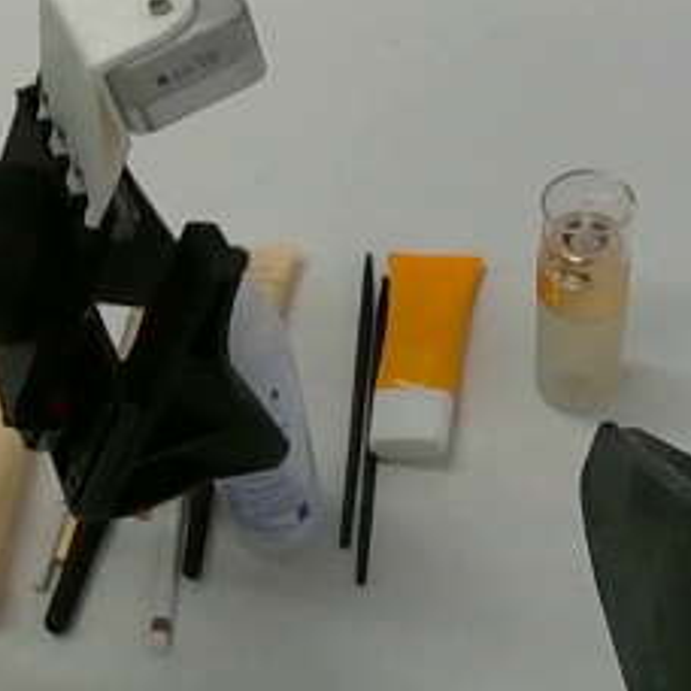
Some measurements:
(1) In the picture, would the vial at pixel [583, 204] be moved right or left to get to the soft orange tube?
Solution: Left.
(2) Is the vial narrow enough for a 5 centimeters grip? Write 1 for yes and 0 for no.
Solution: 1
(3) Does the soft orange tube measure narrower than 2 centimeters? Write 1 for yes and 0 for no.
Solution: 0
